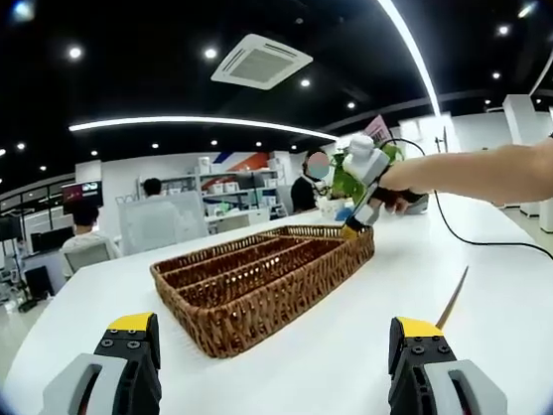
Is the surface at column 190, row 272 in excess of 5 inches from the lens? yes
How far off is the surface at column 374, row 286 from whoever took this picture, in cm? about 23.0 centimeters
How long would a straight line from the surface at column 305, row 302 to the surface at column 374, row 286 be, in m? about 0.094 meters
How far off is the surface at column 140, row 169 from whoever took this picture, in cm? about 348.1 centimeters
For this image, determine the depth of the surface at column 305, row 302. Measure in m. about 0.212 meters
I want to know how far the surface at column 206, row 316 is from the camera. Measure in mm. about 140 millimeters
